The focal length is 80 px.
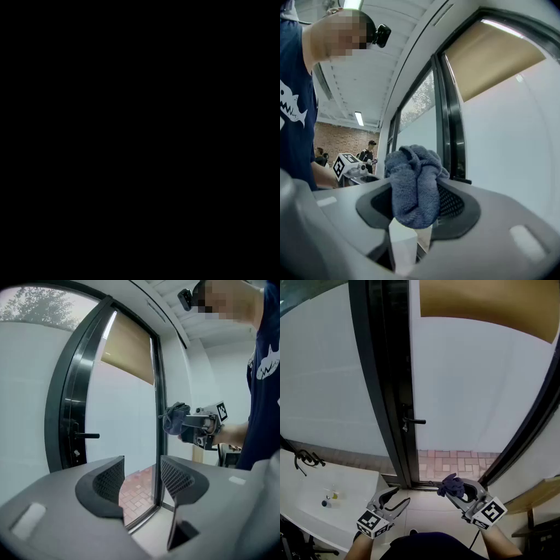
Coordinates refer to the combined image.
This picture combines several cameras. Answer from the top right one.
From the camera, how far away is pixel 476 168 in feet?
1.24

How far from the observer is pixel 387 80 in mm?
1619

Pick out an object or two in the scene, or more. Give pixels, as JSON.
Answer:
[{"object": "bunched blue-grey cloth", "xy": [415, 184]}]

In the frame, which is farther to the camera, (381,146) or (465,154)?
(381,146)

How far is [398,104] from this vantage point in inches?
89.04

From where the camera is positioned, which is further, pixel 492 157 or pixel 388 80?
pixel 388 80

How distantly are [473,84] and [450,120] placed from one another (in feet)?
0.94

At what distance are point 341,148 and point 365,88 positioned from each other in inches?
127.59

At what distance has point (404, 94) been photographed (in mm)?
1882

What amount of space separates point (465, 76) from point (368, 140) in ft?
15.06

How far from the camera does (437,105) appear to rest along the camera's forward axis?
64.7 cm

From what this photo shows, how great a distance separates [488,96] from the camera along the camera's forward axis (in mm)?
349

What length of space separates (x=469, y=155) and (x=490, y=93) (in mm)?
366

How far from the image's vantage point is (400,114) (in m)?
2.17

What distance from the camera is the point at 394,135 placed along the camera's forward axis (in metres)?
2.10

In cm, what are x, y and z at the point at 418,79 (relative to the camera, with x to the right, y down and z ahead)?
(-2.0, -110.8, 129.6)

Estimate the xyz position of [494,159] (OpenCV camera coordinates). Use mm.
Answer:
(348, 91, 311)

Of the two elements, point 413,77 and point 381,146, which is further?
point 381,146
